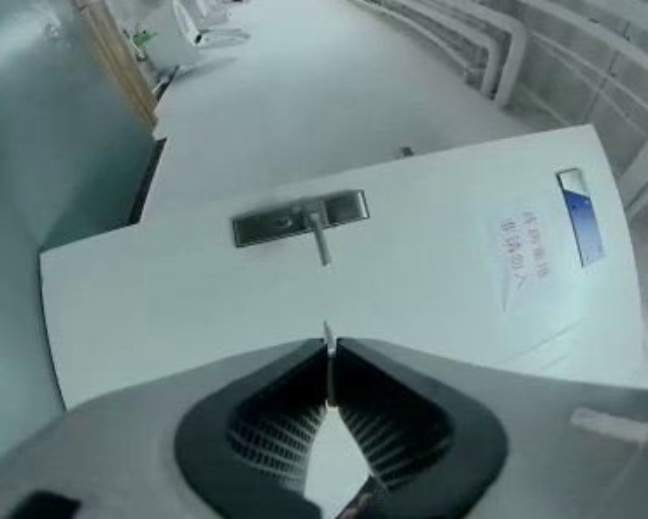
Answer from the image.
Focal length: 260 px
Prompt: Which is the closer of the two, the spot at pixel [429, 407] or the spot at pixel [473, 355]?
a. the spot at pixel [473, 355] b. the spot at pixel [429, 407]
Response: b. the spot at pixel [429, 407]

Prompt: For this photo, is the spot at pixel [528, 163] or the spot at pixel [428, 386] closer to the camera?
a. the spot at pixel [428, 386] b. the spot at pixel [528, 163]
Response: a. the spot at pixel [428, 386]

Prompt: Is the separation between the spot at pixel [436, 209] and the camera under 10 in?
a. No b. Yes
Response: a. No

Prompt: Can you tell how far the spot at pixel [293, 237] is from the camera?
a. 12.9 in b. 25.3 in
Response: b. 25.3 in

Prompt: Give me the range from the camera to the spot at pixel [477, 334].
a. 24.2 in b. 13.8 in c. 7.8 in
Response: a. 24.2 in

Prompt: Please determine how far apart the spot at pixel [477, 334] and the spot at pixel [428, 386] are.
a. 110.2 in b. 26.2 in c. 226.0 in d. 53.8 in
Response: b. 26.2 in

